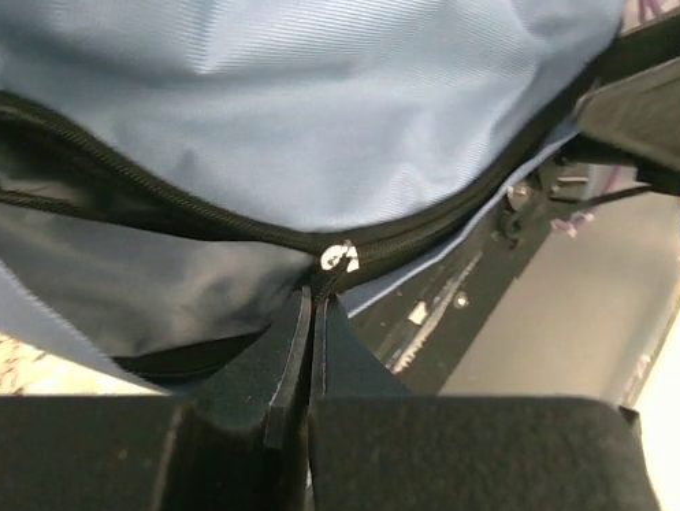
black zipper in frame: yes
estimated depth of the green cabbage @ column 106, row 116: can't see any green cabbage
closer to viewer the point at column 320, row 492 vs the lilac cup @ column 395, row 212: can't see any lilac cup
the point at column 578, row 292 camera depth: 21.8 inches
